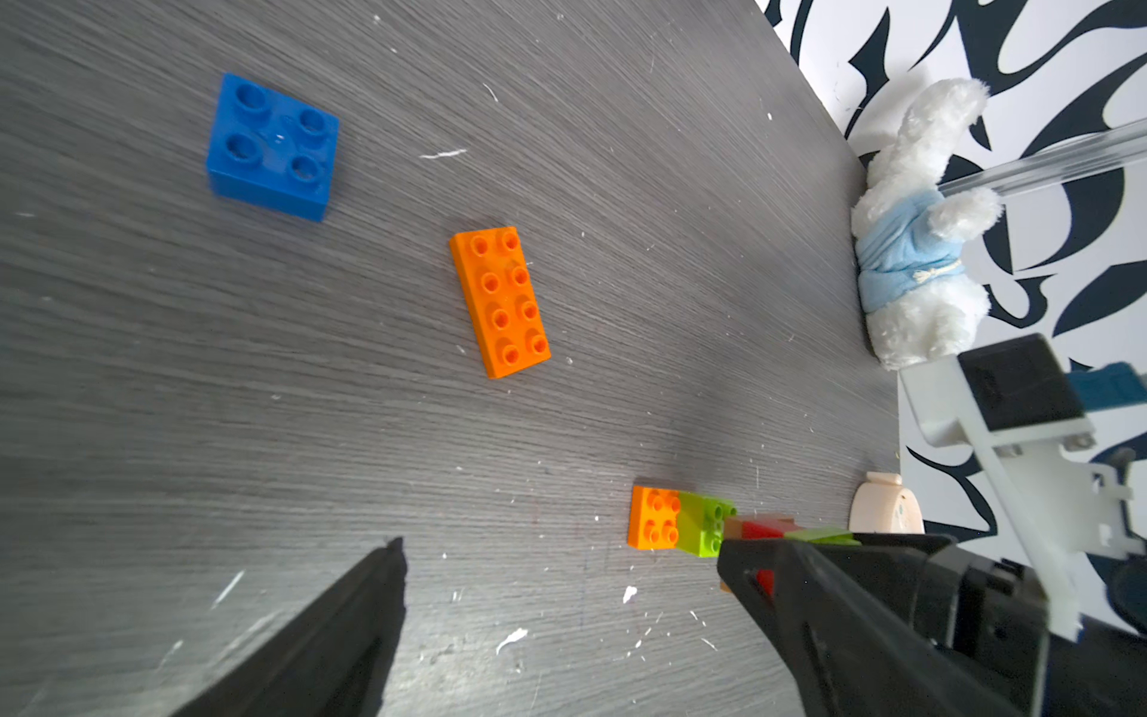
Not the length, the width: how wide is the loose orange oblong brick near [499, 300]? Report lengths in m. Roughly 0.034 m.
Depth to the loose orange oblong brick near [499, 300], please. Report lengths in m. Roughly 0.187 m.
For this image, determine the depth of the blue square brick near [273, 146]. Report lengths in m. Roughly 0.130 m.
